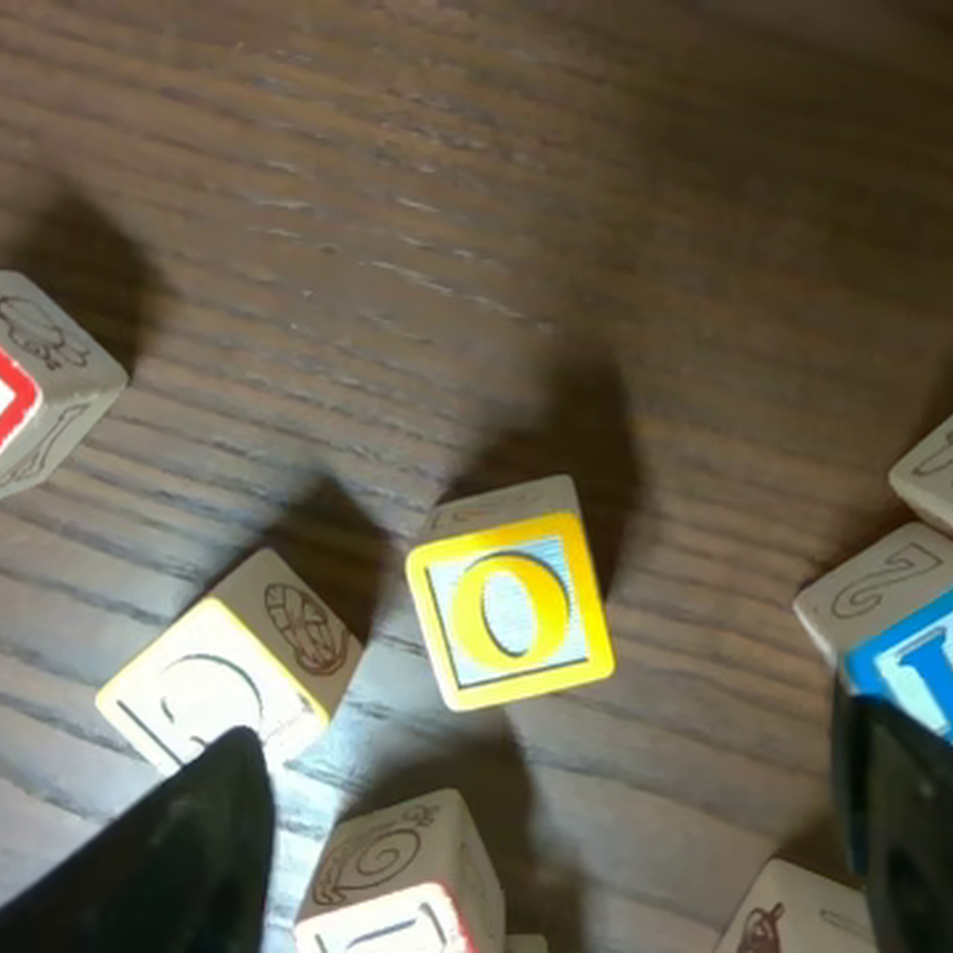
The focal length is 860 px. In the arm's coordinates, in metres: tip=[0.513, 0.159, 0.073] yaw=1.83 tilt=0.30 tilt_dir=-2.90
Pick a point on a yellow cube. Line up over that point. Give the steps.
Yellow cube: at (504, 586)
Where the gripper would land: (534, 643)
Gap right in the image ≈ -0.005 m
Gap up in the image ≈ 0.010 m
Image right, in the arm's axes = (cos(yaw), sin(yaw)) = (cos(1.83), sin(1.83)) = (-0.256, 0.967)
Image up, in the arm's axes = (-sin(yaw), cos(yaw)) = (-0.967, -0.256)
Move = gap right * image right + gap up * image up = -0.005 * (-0.256, 0.967) + 0.010 * (-0.967, -0.256) = (-0.008, -0.007) m
Goal = tip + move = (0.513, 0.159) + (-0.008, -0.007) = (0.505, 0.152) m
Distance to move = sqrt((-0.008)^2 + (-0.007)^2) = 0.011 m
Lined up already (within 0.02 m)? 0.011 < 0.02, so yes
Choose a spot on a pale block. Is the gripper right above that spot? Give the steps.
Pale block: at (917, 618)
Where the gripper would land: (534, 643)
Gap right in the image ≈ 0.064 m
Gap up in the image ≈ 0.005 m
Image right, in the arm's axes = (cos(yaw), sin(yaw)) = (cos(1.83), sin(1.83)) = (-0.256, 0.967)
Image up, in the arm's axes = (-sin(yaw), cos(yaw)) = (-0.967, -0.256)
Move = gap right * image right + gap up * image up = 0.064 * (-0.256, 0.967) + 0.005 * (-0.967, -0.256) = (-0.021, 0.061) m
Goal = tip + move = (0.513, 0.159) + (-0.021, 0.061) = (0.492, 0.220) m
Distance to move = sqrt((-0.021)^2 + 0.061^2) = 0.065 m
Lined up (within 0.02 m)? 0.065 >= 0.02, so no
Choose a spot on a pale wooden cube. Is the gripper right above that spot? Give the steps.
Pale wooden cube: at (252, 663)
Where the gripper would land: (534, 643)
Gap right in the image ≈ -0.047 m
Gap up in the image ≈ -0.004 m
Image right, in the arm's axes = (cos(yaw), sin(yaw)) = (cos(1.83), sin(1.83)) = (-0.256, 0.967)
Image up, in the arm's axes = (-sin(yaw), cos(yaw)) = (-0.967, -0.256)
Move = gap right * image right + gap up * image up = -0.047 * (-0.256, 0.967) + (-0.004) * (-0.967, -0.256) = (0.016, -0.044) m
Goal = tip + move = (0.513, 0.159) + (0.016, -0.044) = (0.529, 0.115) m
Distance to move = sqrt(0.016^2 + (-0.044)^2) = 0.047 m
Lined up (within 0.02 m)? 0.047 >= 0.02, so no
